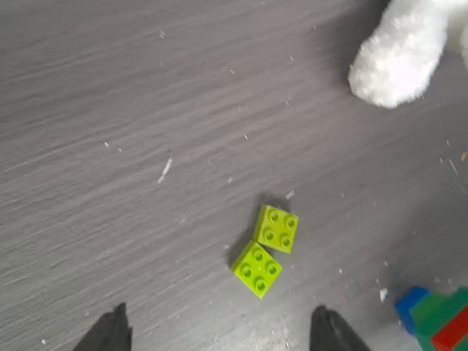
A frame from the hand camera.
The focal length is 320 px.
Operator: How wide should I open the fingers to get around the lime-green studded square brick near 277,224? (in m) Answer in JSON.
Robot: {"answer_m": 0.036}
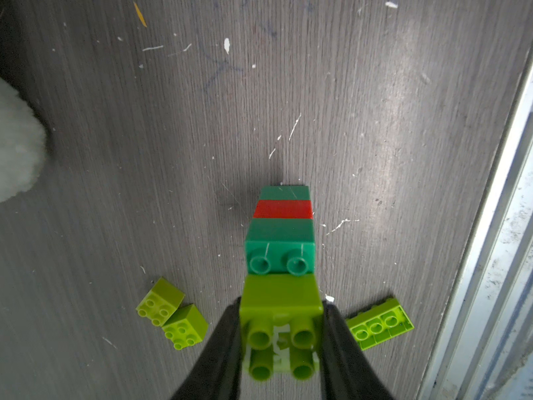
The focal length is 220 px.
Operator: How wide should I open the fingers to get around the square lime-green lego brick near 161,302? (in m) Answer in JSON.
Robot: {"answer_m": 0.031}
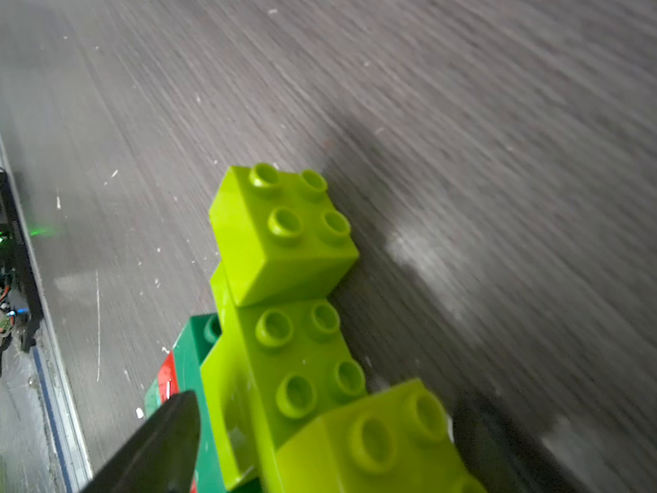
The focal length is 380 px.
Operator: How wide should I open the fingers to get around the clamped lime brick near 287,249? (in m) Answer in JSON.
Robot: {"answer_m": 0.035}
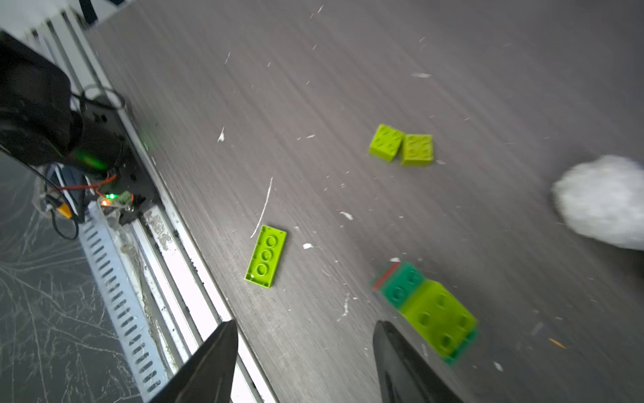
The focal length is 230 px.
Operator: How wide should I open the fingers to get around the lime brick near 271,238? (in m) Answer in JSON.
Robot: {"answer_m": 0.032}
